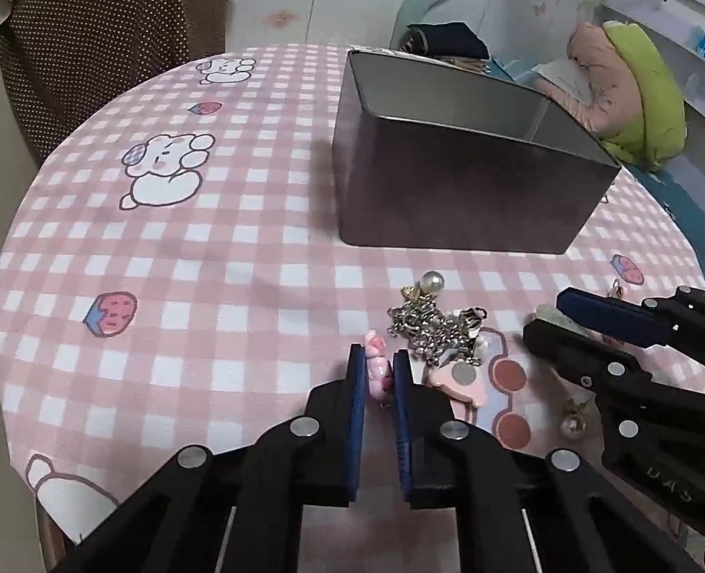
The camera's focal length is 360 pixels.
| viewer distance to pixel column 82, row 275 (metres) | 0.136 |
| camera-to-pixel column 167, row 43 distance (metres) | 0.532 |
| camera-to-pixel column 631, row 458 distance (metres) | 0.072 |
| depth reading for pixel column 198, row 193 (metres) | 0.181 |
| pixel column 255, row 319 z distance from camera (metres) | 0.140 |
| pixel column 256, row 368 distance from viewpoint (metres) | 0.128 |
